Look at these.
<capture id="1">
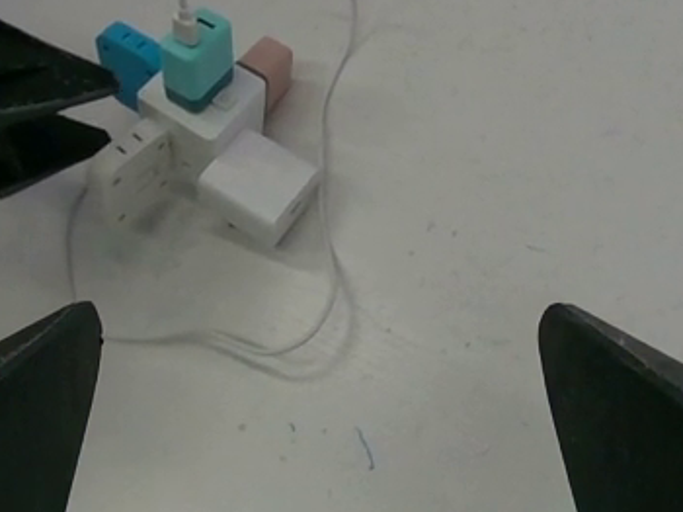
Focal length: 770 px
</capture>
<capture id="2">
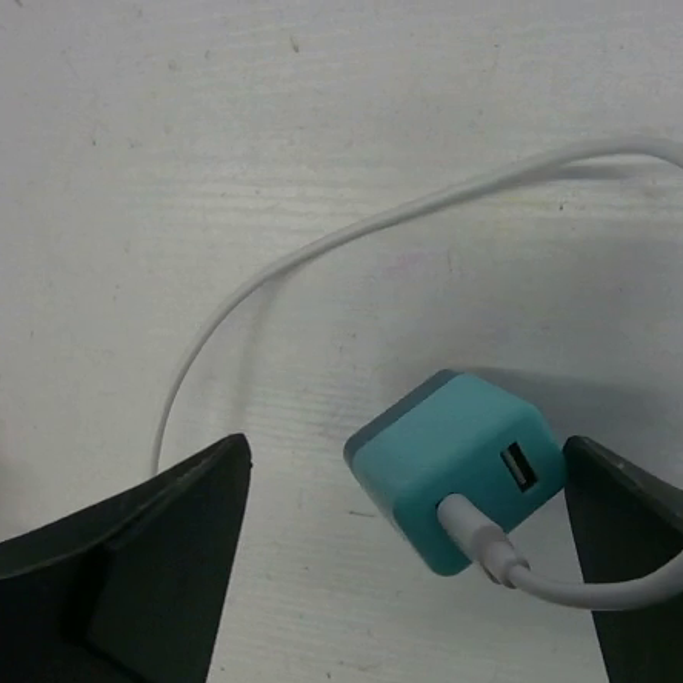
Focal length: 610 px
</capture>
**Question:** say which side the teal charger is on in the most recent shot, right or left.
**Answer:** Right

